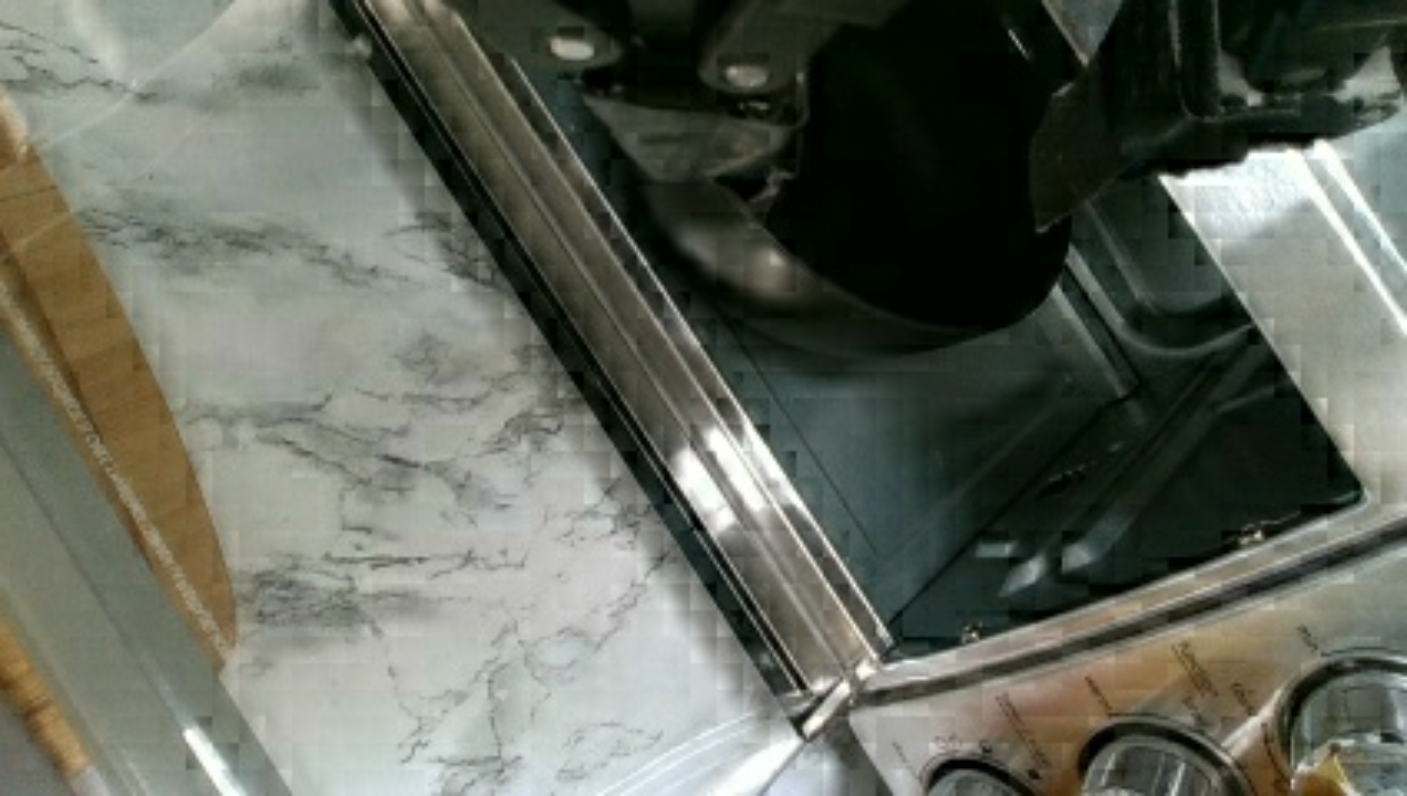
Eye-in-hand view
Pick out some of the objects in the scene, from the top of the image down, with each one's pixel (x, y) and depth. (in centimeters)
- wooden board: [61, 310], 24.3 cm
- stainless steel stove: [1143, 529], 26.4 cm

